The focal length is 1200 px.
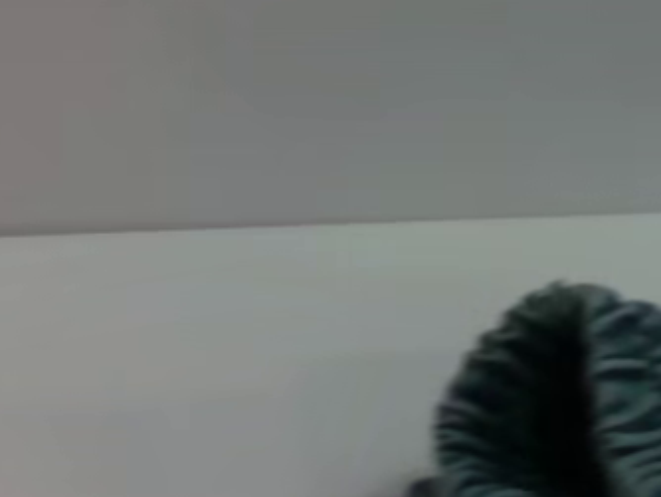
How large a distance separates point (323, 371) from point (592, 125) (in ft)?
0.45

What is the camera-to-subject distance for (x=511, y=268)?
15.64 inches

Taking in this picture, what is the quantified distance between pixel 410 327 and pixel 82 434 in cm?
10.8

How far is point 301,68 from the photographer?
0.35 meters

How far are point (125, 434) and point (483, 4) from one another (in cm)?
16.4

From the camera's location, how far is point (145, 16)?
0.32 m

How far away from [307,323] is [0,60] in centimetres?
11.1

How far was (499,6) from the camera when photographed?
1.178ft

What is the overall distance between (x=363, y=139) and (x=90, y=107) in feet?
0.28

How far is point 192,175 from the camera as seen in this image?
36.0 cm

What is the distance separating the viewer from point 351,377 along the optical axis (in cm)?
33.2

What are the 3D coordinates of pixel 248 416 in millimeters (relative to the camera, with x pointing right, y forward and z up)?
(-21, 310, -43)

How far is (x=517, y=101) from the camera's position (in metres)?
0.39

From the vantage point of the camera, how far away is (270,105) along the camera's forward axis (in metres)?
0.35

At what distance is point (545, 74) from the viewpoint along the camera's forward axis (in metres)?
0.38

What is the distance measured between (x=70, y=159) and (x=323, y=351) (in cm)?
8.9

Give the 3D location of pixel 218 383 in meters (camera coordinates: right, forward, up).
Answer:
(-0.029, 0.318, -0.035)

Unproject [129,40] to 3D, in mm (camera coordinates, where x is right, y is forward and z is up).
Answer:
(-54, 325, 56)
